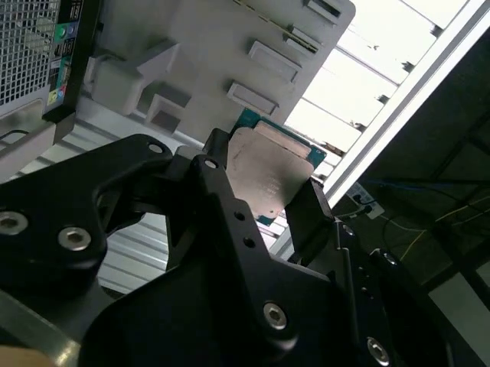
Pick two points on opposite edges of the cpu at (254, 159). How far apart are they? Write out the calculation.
Physical size: about 4.4 cm
Edge pixels: (229, 139), (297, 193)
Size in pixels = sqrt((297 - 229)^2 + (193 - 139)^2) = 87 px
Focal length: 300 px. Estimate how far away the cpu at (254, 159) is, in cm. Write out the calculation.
Depth = focal length * physical size / size in pixels = 300 * 4.4 / 87 = 15.2 cm
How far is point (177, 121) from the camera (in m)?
0.35
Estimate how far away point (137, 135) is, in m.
0.11
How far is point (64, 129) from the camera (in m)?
0.34
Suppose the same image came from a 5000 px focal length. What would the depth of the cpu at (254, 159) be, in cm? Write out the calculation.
Depth = focal length * physical size / size in pixels = 5000 * 4.4 / 87 = 252.9 cm
